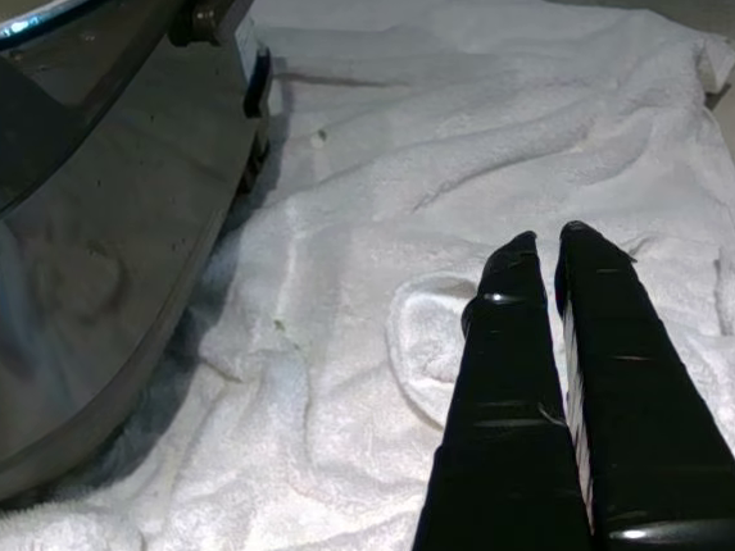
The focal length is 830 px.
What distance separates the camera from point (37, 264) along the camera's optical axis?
0.267m

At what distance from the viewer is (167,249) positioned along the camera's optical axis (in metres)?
0.337

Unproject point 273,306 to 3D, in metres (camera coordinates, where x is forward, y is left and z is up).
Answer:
(0.402, 0.043, -0.015)

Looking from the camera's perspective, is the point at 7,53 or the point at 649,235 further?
the point at 649,235

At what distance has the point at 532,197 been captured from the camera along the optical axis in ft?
1.452

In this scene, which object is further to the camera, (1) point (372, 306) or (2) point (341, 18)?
(2) point (341, 18)

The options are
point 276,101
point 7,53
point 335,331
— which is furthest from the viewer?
point 276,101

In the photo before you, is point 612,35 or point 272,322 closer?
point 272,322

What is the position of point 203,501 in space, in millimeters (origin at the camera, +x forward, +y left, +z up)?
(325, 61, -86)

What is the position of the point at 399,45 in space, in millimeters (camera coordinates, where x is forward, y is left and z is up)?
(569, -23, 157)

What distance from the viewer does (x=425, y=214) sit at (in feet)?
1.442

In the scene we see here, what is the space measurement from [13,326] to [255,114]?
0.211 m

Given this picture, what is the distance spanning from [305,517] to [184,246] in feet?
0.392

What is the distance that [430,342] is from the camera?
0.371 m

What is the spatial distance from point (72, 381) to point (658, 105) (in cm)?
36.5

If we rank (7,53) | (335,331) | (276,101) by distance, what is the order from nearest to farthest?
1. (7,53)
2. (335,331)
3. (276,101)

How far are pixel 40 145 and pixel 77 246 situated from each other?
3.9 cm

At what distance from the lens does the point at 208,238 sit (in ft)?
1.251

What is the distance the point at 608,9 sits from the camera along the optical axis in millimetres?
563

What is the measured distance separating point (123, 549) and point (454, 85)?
0.332m

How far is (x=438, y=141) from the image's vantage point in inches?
18.84

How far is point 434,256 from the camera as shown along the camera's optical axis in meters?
0.415

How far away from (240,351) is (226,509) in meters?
0.082
